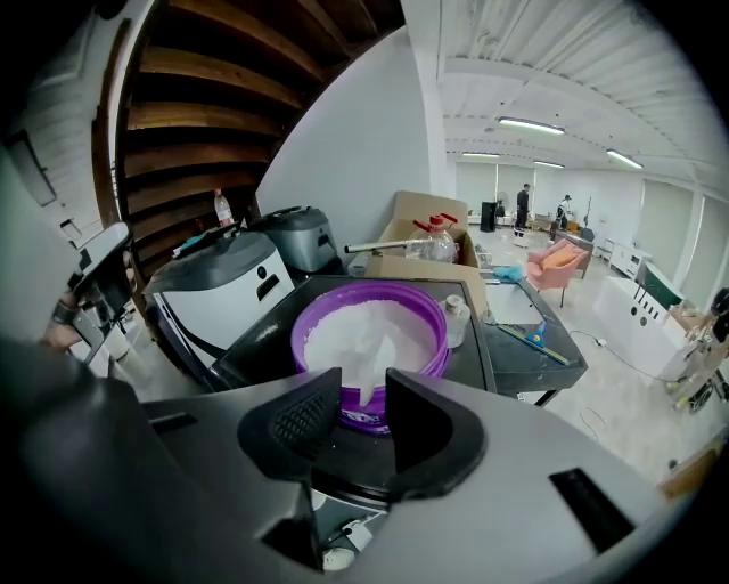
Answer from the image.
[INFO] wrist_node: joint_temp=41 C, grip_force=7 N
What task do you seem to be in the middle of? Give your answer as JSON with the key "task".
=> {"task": "scooping or handling white material in a bucket"}
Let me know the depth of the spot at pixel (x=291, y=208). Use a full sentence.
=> The depth of the spot at pixel (x=291, y=208) is 1187 millimeters.
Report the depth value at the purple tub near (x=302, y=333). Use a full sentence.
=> From where the picture was taken, the purple tub near (x=302, y=333) is about 195 millimeters away.
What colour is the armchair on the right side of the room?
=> Pink
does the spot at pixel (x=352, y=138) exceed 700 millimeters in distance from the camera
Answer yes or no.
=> Yes
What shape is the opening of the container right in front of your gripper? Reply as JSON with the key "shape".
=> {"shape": "round"}
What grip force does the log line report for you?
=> 7 N
